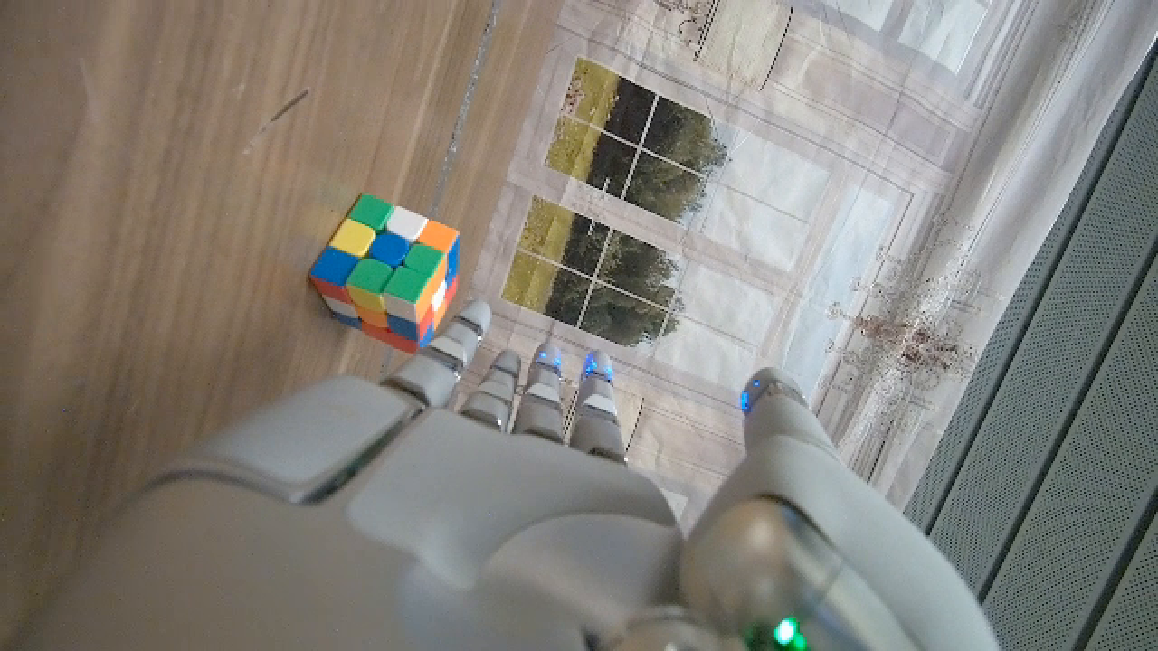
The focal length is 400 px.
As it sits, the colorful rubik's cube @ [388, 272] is 0.055 m tall.
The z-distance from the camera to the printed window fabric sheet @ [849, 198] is 0.625 m.
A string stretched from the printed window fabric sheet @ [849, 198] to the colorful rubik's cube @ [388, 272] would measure 0.680 m.
